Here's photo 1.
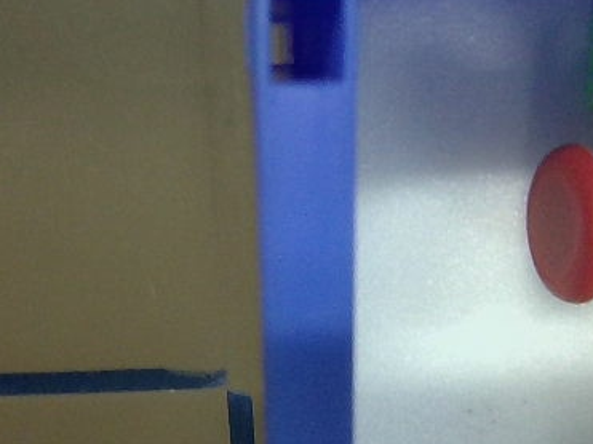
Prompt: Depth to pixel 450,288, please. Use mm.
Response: 297mm

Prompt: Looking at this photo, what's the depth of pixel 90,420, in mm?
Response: 303mm

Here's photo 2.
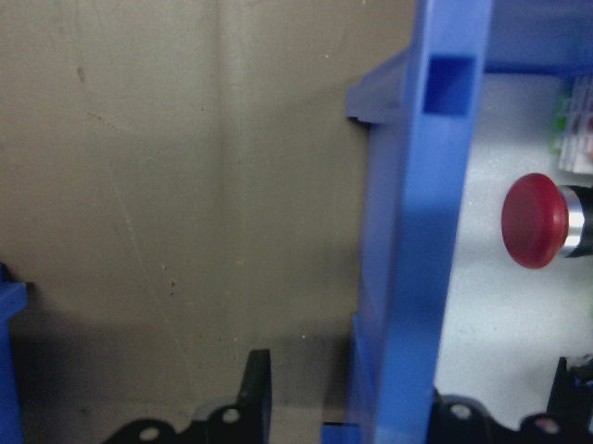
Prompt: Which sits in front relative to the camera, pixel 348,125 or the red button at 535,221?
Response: The red button at 535,221

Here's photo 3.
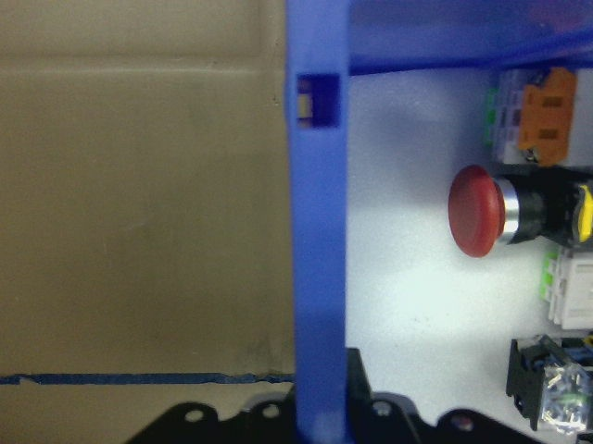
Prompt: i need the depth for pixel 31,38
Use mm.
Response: 281mm

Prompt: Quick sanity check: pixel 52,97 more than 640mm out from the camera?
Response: No

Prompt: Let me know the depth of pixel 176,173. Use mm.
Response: 305mm

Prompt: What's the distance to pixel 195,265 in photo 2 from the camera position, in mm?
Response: 227mm

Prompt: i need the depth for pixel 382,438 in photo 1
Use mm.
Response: 310mm

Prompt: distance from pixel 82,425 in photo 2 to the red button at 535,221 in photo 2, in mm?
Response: 271mm

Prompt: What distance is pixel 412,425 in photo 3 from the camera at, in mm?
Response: 109mm

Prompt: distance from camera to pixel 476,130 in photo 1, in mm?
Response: 283mm

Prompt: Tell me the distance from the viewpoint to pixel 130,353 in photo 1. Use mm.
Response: 297mm

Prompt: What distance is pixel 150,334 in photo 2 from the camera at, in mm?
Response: 239mm

